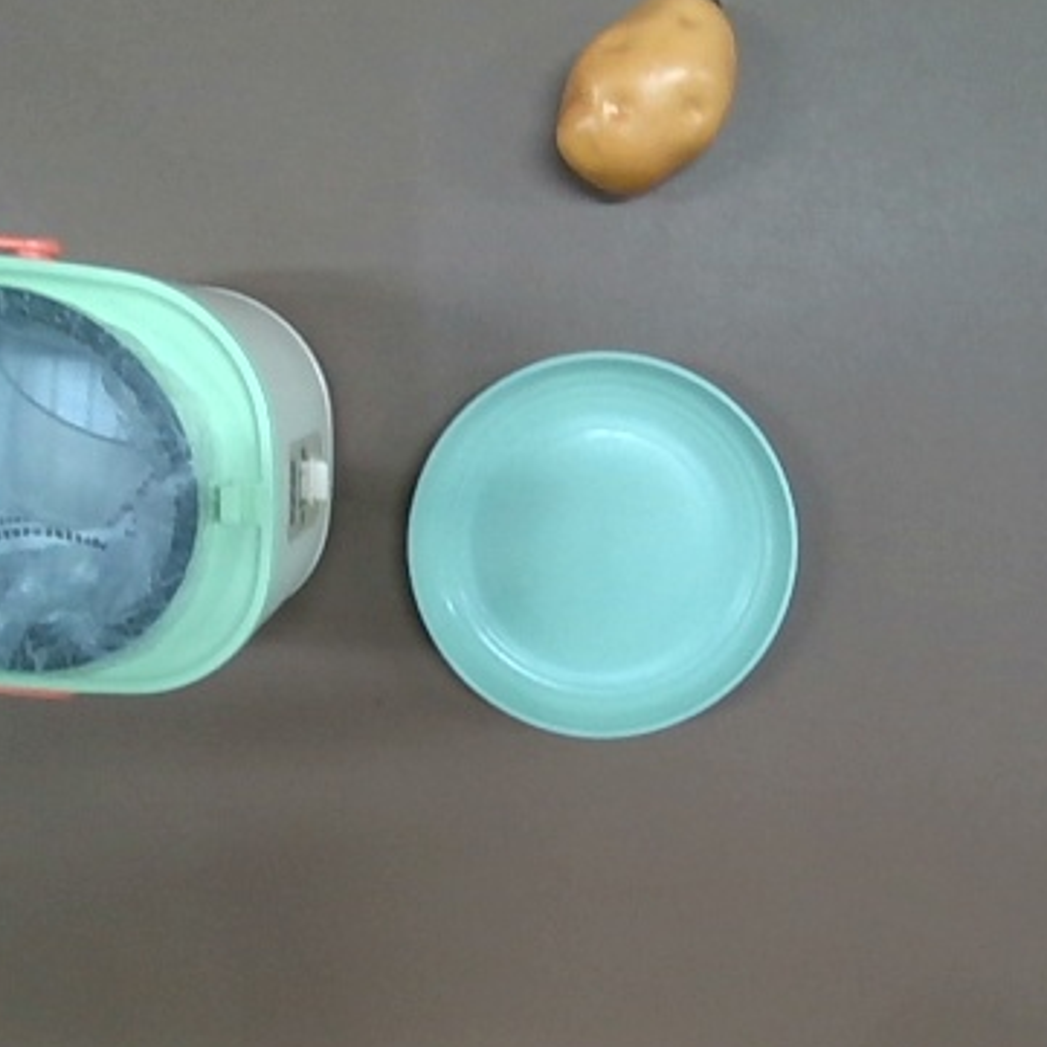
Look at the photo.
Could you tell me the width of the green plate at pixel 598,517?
0.197 m.

